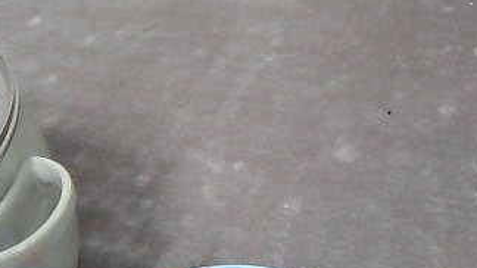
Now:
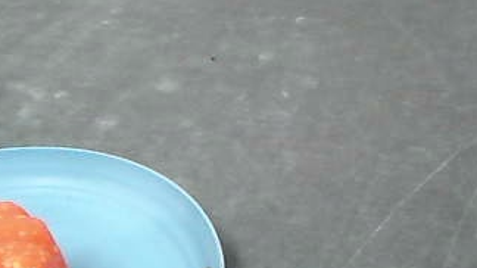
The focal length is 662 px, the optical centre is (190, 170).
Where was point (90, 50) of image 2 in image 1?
[259, 102]
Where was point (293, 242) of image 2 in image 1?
out of view
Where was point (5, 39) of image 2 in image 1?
[172, 86]
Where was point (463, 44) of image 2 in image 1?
out of view
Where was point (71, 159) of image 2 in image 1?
out of view
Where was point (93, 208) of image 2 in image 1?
out of view
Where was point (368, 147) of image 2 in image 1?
out of view
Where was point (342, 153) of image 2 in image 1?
out of view
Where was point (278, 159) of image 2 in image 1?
out of view
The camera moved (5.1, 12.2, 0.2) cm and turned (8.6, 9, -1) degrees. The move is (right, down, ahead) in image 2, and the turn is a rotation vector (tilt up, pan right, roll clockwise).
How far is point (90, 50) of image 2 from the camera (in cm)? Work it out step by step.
Match in image 1: (259, 102)
Lens distortion: small
Corrected for the turn = (259, 102) rotated by (-8.6, -9, 1) degrees = (155, 202)
Disparity in y = 202 − 50 = 152 px
Pixels from centre = 202 − 170 = 32 px
Depth = (focal length × move down − pixels from centre × move ahead) / disparity = (662 × 12.2 − 32 × 0.2) / 152 = (8076.4 − 6.4) / 152 = 8070 / 152 = 53.1 cm
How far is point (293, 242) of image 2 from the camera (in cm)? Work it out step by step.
Match in image 1: out of view, so can't triangulate
Estimated depth ≈ 33.0 cm
